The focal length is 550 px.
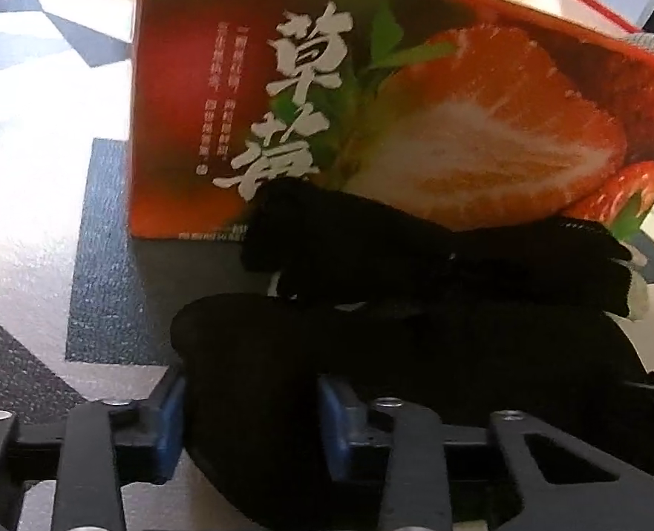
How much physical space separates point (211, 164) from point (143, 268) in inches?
2.01

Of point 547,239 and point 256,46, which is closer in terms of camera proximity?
point 256,46

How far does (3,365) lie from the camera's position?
0.17m

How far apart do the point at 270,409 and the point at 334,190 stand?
0.324 feet

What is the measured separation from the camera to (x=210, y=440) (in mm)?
149

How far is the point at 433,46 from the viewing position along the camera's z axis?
0.19 metres

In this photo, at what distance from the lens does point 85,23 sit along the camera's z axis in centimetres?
38.9

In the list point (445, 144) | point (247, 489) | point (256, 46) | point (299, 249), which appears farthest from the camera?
point (445, 144)

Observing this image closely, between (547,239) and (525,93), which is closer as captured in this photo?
(525,93)

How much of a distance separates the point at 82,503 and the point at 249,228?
16.0 cm

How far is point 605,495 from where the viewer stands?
0.07 m

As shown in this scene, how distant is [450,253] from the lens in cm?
22.6

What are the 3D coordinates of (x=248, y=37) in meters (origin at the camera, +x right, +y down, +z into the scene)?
(-0.025, -0.077, 0.174)

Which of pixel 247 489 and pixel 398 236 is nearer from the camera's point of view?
pixel 247 489

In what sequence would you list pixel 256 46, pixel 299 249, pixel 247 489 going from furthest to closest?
pixel 299 249 > pixel 256 46 > pixel 247 489

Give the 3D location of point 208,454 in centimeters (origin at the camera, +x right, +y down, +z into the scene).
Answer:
(-3.3, 5.4, 14.9)

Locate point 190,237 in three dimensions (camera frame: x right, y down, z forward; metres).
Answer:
(-0.058, -0.012, 0.232)

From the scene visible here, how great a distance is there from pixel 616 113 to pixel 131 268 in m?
0.24

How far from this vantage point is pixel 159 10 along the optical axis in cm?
16.0

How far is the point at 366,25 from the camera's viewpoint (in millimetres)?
182

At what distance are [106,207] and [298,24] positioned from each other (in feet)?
0.41

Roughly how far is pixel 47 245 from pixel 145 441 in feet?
0.49

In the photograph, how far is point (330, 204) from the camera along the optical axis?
0.21m
